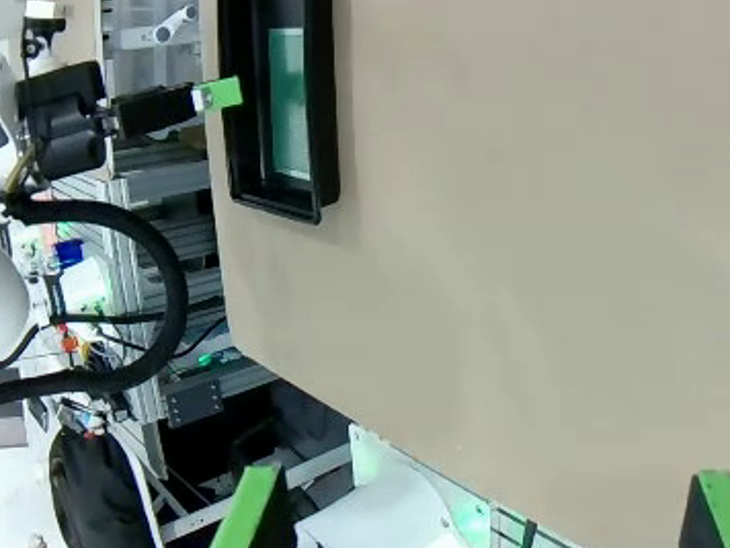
point <409, 300> depth from viewpoint (cm): 50.8
real distance point <337, 21> to point <429, 413> (cm): 28.8
measured distance point <54, 304> to point <409, 300> (cm): 132.8
point <417, 489> ↔ point <468, 292> distance (cm): 37.4
estimated depth of point <169, 7> (cm): 173.5
distance camera to point <337, 21> (cm): 50.3
point <429, 413>/point <417, 489> closer to camera: point <429, 413>
